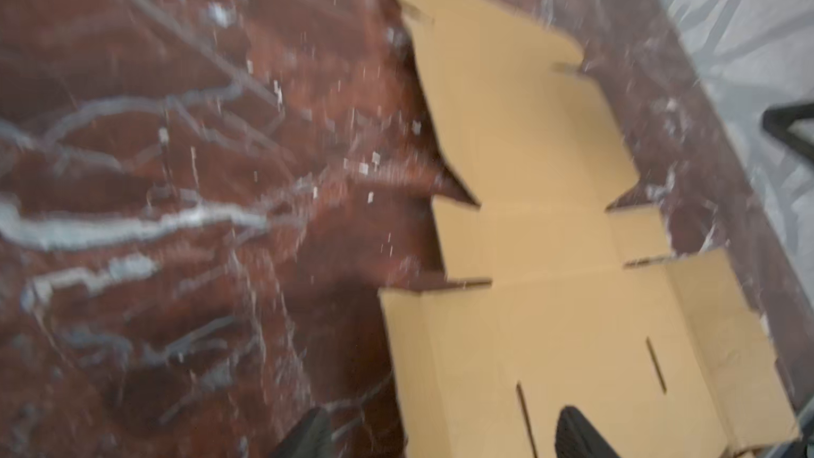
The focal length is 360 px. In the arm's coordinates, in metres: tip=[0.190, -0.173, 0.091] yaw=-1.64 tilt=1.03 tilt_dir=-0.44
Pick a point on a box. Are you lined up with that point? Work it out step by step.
Box: pixel (596, 324)
Going straight down, the gripper lands at: (341, 425)
Error right in the picture ≈ 0.183 m
Error up in the picture ≈ 0.060 m
Picture right, in the arm's axes = (cos(yaw), sin(yaw)) = (cos(-1.64), sin(-1.64)) = (-0.069, -0.998)
Picture up, in the arm's axes = (-sin(yaw), cos(yaw)) = (0.998, -0.069)
Move = error right * picture right + error up * picture up = 0.183 * (-0.069, -0.998) + 0.060 * (0.998, -0.069) = (0.047, -0.187) m
Goal = tip + move = (0.190, -0.173) + (0.047, -0.187) = (0.237, -0.360) m
Distance to move = sqrt(0.047^2 + (-0.187)^2) = 0.193 m
Lined up (within 0.02 m)? 0.193 >= 0.02, so no
